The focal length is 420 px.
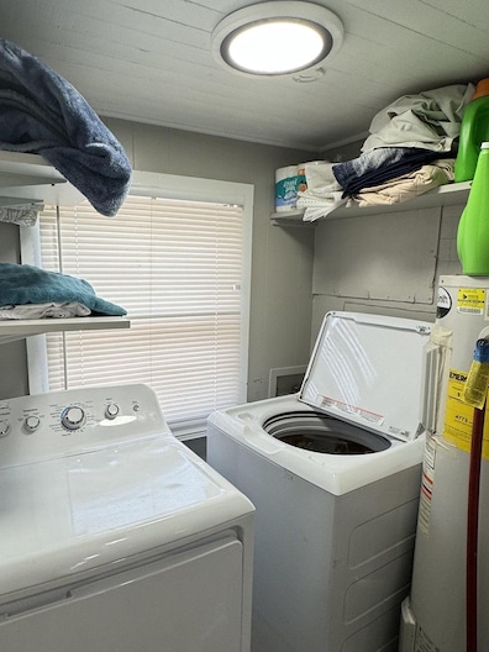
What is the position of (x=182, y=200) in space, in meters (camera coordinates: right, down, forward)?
(-0.35, -0.66, 2.21)

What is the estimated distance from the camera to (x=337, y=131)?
7.47 feet

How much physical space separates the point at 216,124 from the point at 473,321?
1491 millimetres

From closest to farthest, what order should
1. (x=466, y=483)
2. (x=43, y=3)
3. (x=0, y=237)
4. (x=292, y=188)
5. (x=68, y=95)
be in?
1. (x=68, y=95)
2. (x=43, y=3)
3. (x=466, y=483)
4. (x=0, y=237)
5. (x=292, y=188)

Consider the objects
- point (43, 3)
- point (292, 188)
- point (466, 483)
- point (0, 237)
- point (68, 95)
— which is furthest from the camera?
point (292, 188)

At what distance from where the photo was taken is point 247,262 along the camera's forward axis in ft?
7.98

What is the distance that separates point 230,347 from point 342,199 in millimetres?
1034

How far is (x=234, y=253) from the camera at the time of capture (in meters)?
2.44

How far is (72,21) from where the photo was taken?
1.21 meters

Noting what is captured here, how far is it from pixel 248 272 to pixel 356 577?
1.57 m

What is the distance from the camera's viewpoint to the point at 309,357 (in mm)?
2785

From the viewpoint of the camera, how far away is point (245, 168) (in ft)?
7.76

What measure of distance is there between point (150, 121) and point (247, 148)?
588mm

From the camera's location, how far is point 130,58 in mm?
1433

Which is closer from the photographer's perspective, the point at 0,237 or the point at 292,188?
the point at 0,237

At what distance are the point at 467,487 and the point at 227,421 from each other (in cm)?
92

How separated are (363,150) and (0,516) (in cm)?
193

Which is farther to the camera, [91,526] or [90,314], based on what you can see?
[90,314]

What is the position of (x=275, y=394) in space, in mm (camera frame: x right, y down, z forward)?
(181, 443, 2683)

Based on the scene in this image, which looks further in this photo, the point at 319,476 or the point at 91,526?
the point at 319,476

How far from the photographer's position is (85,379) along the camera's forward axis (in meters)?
2.03

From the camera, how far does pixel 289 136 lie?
7.65ft

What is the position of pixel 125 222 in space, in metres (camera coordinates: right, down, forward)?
(-0.61, -0.52, 2.06)
